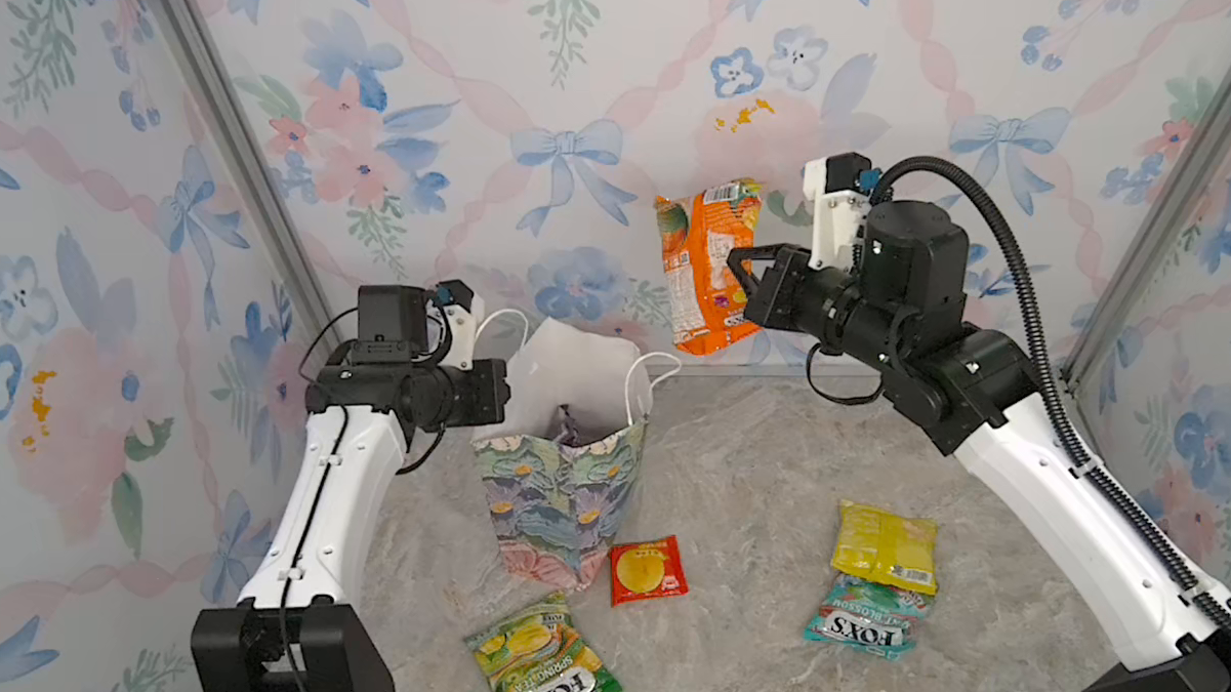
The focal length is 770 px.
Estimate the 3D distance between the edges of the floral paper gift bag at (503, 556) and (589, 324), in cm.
30.6
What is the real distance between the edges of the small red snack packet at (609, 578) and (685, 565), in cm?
10.0
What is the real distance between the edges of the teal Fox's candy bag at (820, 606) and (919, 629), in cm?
11.7
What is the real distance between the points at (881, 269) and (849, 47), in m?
0.51
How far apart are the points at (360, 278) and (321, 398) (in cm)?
61.1
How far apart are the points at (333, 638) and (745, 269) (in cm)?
45.4
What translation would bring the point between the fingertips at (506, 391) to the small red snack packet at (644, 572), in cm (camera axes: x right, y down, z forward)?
15.3, 22.5, 11.6
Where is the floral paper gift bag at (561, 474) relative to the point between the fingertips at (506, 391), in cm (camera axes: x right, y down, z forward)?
6.8, 9.3, -4.5
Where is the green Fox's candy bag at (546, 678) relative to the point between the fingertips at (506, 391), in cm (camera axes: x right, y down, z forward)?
4.4, 33.0, 1.0
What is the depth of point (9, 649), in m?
0.62
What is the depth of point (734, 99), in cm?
94.1
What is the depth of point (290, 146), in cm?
97.3
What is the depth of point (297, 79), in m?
0.91
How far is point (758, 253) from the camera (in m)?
0.67
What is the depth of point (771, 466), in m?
1.12
